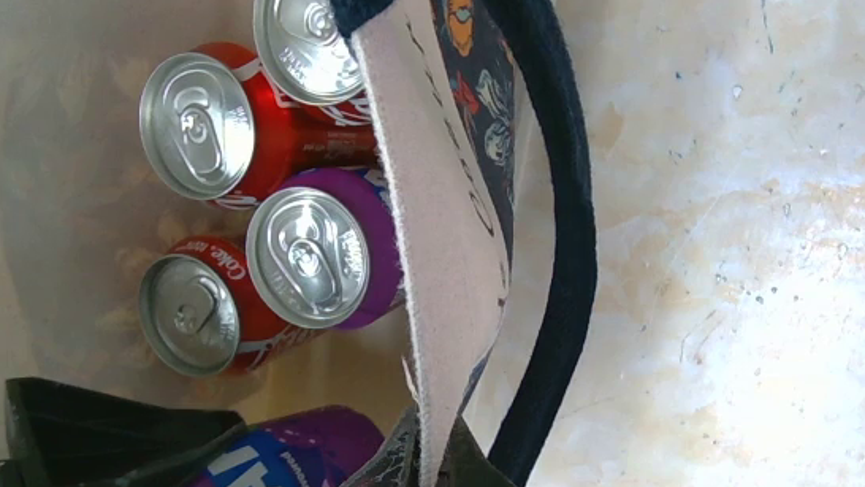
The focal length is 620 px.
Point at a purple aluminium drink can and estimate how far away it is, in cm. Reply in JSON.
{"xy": [293, 459], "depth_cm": 24.9}
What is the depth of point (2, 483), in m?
0.152
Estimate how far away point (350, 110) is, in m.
0.220
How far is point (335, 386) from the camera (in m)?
0.377
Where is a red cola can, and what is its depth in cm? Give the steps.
Location: (208, 324)
Opposite edges: (161, 259), (257, 366)
Span in the image = sqrt((257 - 161)^2 + (366 - 259)^2) = 144 px
True span ≈ 6.0 cm
Depth = focal length * true span / span in the image = 620 * 6.0 / 144 = 25.8 cm
